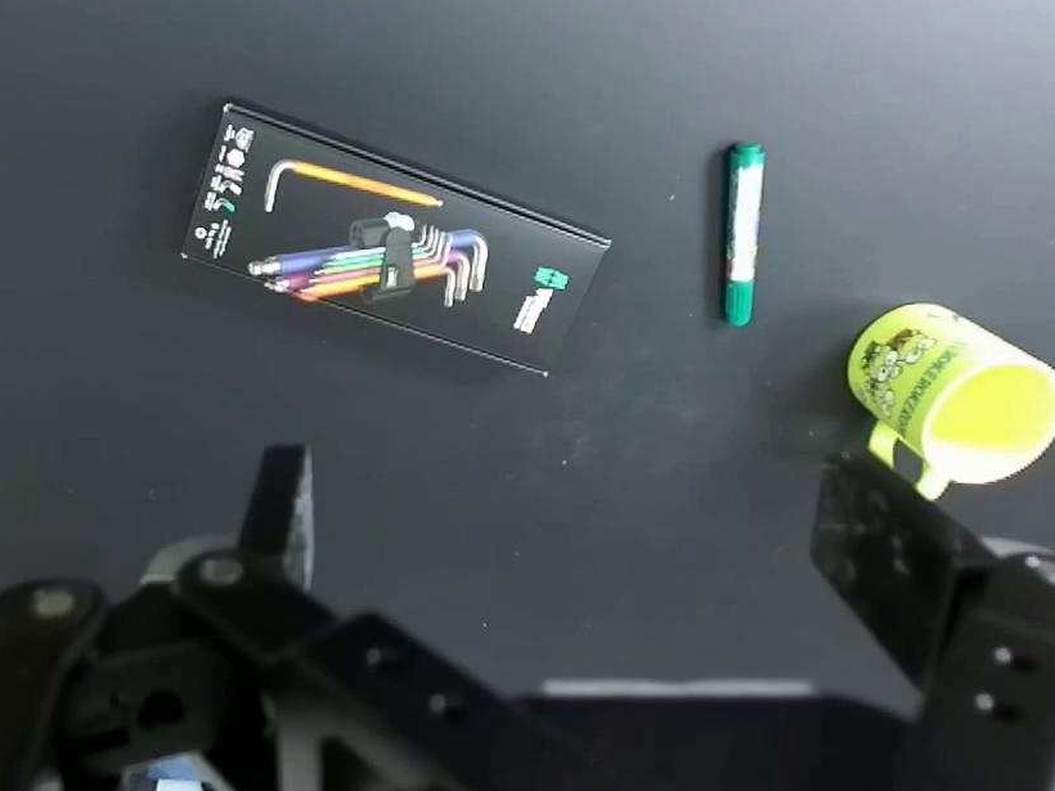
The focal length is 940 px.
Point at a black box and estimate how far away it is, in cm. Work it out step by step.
Pixel: (350, 230)
Opposite edges: (202, 180), (574, 313)
Apparent size = √((574 − 202)² + (313 − 180)²) = 395 px
Actual size ≈ 24.1 cm
Distance = focal length × actual size ÷ apparent size = 940 × 24.1 ÷ 395 = 57.4 cm
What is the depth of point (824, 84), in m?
0.58
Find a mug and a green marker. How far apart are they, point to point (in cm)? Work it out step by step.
Mug: at (961, 395), depth ≈ 60.8 cm
Green marker: at (744, 153), depth ≈ 57.6 cm
Gap across the image ≈ 21.2 cm
Depth gap = 60.8 − 57.6 = 3.2 cm
Total distance = √(gap across the image² + depth gap²) = √(21.2² + 3.2²) = 21.4 cm
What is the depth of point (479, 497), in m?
0.69
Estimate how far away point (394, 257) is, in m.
0.57
